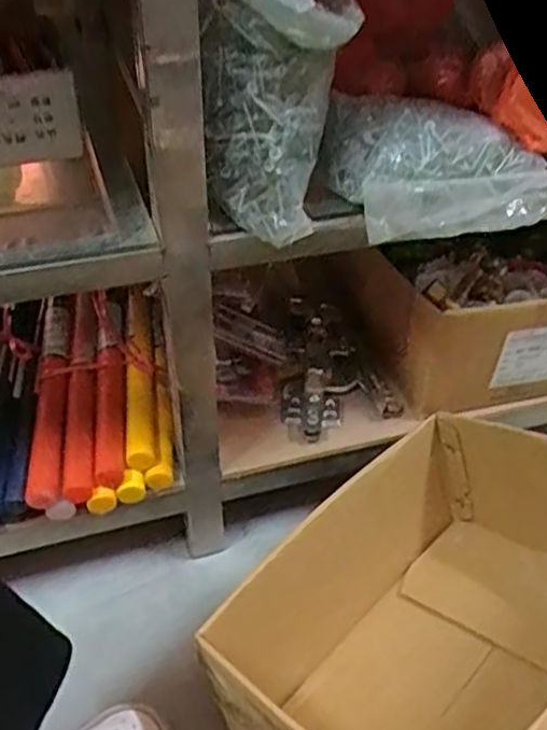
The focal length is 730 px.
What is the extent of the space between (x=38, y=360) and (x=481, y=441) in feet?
1.281

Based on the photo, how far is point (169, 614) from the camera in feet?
2.099

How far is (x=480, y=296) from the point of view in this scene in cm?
59.6

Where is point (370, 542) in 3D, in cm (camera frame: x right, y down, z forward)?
(8.1, 14.8, 60.5)

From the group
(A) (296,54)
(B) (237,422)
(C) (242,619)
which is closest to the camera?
(A) (296,54)

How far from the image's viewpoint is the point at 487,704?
1.711 ft

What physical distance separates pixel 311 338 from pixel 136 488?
217mm

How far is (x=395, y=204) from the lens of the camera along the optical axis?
43.7 cm

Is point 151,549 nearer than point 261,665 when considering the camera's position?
No

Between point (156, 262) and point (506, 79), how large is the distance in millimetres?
261

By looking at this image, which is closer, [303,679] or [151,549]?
[303,679]

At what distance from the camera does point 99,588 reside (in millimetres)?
645

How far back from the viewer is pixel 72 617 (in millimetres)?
624

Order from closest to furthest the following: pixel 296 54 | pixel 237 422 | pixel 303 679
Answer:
pixel 296 54
pixel 303 679
pixel 237 422

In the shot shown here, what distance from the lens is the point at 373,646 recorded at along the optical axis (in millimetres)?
586

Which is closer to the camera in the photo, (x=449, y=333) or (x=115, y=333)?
(x=449, y=333)

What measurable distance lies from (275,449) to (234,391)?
2.46 inches

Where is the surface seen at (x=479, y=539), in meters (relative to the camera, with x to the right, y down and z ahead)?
(0.185, 0.157, 0.650)

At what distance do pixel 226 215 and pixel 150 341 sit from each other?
23.6 cm

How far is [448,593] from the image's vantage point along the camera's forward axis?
23.85 inches

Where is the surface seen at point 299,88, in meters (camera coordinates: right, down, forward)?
(0.015, -0.157, 0.414)

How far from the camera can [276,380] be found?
0.657 m

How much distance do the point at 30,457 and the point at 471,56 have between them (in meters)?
0.445
